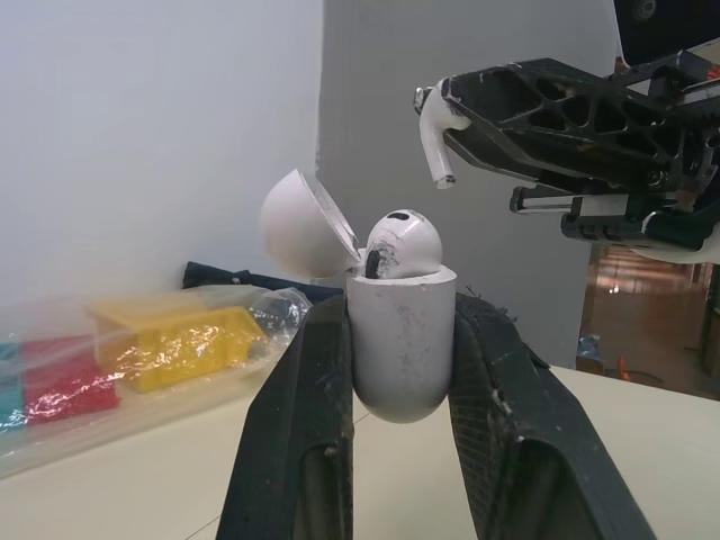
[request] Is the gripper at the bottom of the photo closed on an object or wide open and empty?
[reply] Closed on an object.
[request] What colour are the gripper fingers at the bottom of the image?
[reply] The gripper fingers at the bottom of the image are black.
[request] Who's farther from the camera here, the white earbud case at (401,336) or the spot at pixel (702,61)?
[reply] the spot at pixel (702,61)
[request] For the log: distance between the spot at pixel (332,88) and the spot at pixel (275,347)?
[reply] 60.8cm
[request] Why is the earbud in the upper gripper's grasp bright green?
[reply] The earbud held by the upper gripper is white, not bright green.
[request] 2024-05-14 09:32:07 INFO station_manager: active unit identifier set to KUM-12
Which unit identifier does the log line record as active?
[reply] The log line records the active unit identifier as KUM-12.
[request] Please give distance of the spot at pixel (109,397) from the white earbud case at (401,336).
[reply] 38.7cm
